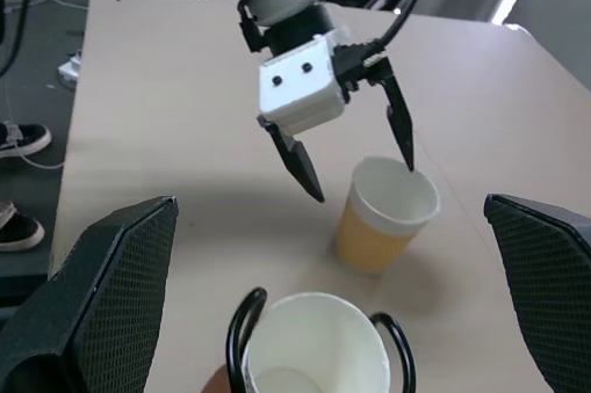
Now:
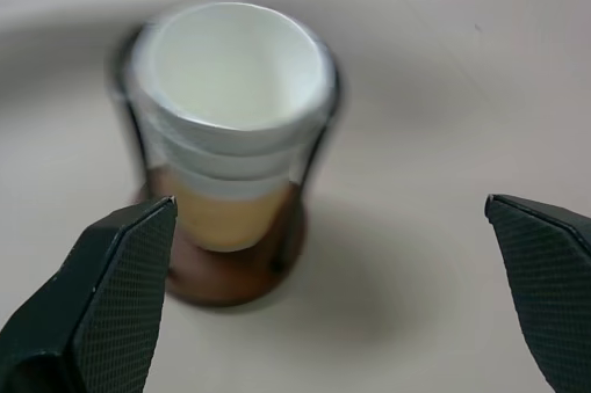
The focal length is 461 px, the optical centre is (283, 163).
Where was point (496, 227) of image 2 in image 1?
on the gripper
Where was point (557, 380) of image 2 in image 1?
on the gripper
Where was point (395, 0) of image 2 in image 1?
[449, 196]
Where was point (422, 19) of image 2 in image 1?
[473, 219]
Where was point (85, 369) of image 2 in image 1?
on the gripper
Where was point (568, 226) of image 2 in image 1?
on the gripper
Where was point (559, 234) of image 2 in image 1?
on the gripper
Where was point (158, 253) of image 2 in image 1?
on the gripper
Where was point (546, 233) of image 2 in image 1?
on the gripper
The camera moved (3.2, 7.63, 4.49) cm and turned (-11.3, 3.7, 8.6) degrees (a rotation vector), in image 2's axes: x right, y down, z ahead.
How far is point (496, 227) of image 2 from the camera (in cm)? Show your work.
Same point in image 1: it moves with the camera, so can't triangulate
Depth by eye ≈ 10.0 cm
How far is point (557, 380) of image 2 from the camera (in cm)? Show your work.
Same point in image 1: it moves with the camera, so can't triangulate
Depth by eye ≈ 7.7 cm
